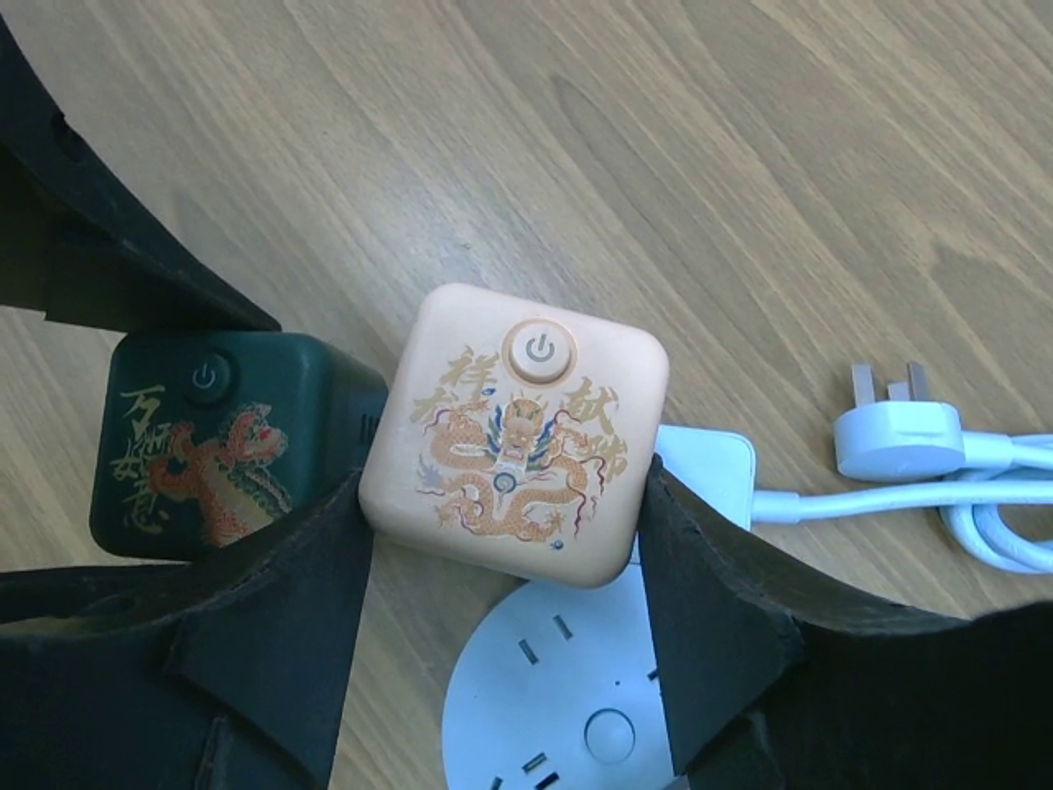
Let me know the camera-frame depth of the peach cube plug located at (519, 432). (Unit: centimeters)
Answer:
The peach cube plug located at (519, 432) sits about 13.1 cm away.
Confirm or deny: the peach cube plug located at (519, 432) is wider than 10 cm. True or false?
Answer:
False
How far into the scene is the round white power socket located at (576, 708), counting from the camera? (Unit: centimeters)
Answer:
About 19.4 cm from the camera.
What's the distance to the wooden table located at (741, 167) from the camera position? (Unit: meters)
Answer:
Roughly 0.244 m.
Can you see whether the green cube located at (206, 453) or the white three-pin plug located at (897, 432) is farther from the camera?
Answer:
The white three-pin plug is further.
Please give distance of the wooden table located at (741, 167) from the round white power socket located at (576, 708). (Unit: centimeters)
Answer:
Around 19.8 cm.
